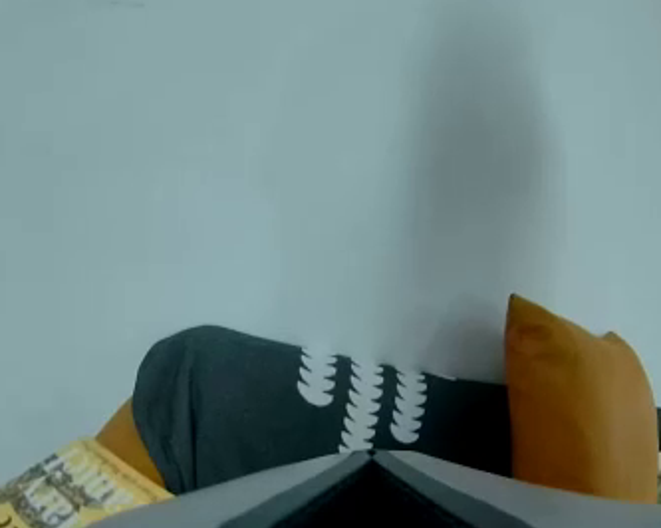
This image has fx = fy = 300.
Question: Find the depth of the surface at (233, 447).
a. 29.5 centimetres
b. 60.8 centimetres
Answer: a

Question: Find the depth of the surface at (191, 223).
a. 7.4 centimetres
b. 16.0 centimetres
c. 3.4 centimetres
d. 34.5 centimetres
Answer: d

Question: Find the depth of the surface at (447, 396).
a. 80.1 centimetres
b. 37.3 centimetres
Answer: b

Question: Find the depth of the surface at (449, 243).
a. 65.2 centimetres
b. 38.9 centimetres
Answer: b

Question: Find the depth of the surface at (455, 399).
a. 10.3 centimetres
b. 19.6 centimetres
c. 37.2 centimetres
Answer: c

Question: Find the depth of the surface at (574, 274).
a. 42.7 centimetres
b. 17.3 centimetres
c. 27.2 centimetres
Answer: a

